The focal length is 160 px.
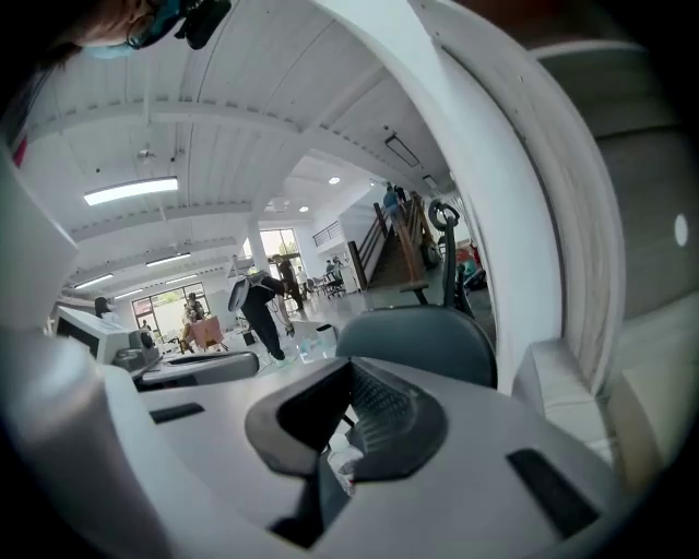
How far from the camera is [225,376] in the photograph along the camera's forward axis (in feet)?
0.33

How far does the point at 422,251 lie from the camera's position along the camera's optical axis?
4.01m

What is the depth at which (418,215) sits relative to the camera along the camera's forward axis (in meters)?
4.36

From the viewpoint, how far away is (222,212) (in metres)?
2.62

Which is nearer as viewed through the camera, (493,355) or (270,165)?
(493,355)

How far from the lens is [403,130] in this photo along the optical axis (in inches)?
82.76

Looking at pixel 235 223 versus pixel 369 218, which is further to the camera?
pixel 369 218

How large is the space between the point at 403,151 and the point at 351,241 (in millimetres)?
2242

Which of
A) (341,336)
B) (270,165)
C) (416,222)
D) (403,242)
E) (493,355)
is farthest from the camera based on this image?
(416,222)

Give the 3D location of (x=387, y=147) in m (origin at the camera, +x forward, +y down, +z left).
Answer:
(2.535, -2.380, -0.693)

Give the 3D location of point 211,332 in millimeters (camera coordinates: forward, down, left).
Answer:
(2870, 1206, 3006)

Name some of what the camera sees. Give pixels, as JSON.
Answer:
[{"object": "small white scrap", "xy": [344, 461]}]

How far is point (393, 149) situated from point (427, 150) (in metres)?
1.23

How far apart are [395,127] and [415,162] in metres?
0.86

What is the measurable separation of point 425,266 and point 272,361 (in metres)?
3.87

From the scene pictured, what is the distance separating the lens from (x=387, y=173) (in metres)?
3.22

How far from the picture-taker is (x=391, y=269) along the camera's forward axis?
3907mm

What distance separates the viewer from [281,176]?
2252 millimetres
